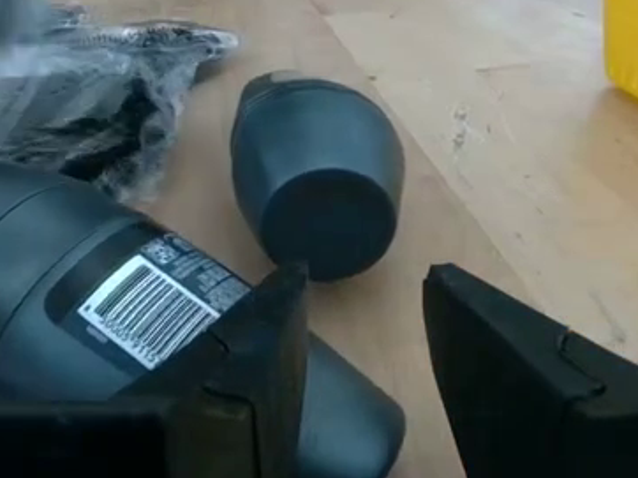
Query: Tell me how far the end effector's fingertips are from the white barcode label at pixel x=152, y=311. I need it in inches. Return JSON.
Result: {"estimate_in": 1.5}
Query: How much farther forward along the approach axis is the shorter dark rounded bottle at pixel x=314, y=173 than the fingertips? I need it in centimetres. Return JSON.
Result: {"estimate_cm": 2.2}
